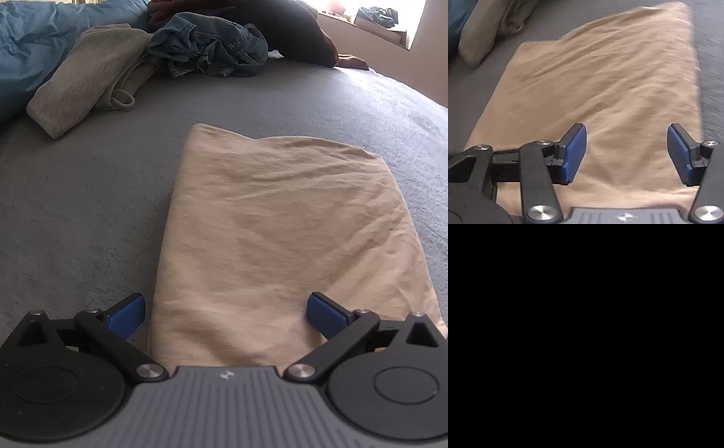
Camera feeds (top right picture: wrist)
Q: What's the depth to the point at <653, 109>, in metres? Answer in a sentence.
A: The range from the camera to the point at <653, 109> is 0.230 m.
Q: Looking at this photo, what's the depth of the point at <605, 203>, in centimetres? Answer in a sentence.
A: From where the picture was taken, the point at <605, 203> is about 20.0 cm away.
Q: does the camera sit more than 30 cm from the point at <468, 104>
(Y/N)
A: Y.
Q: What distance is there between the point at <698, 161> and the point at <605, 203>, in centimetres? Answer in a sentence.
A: The estimated distance from the point at <605, 203> to the point at <698, 161> is 11.9 cm.
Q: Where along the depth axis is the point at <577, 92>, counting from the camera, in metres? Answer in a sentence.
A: The point at <577, 92> appears at a camera distance of 0.293 m.
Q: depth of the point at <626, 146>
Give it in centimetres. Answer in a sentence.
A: The point at <626, 146> sits 22.1 cm from the camera.
